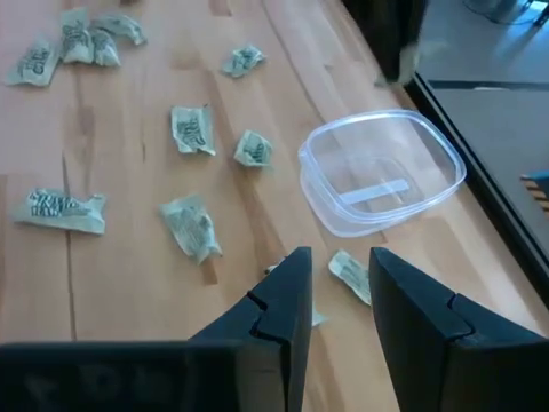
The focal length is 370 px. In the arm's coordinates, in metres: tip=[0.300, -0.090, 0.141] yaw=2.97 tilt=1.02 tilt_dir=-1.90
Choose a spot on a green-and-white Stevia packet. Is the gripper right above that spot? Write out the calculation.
Green-and-white Stevia packet: pixel (53, 210)
Spot straight below the gripper: (267, 379)
Error right in the image ≈ -0.148 m
Error up in the image ≈ 0.088 m
Image right, in the arm's axes = (cos(yaw), sin(yaw)) = (cos(2.97), sin(2.97)) = (-0.985, 0.171)
Image up, in the arm's axes = (-sin(yaw), cos(yaw)) = (-0.171, -0.985)
Move = error right * image right + error up * image up = -0.148 * (-0.985, 0.171) + 0.088 * (-0.171, -0.985) = (0.131, -0.112) m
New position = tip + move = (0.300, -0.090) + (0.131, -0.112) = (0.431, -0.202) m
Distance to move = sqrt(0.131^2 + (-0.112)^2) = 0.172 m
Lined up (within 0.02 m)? 0.172 >= 0.02, so no
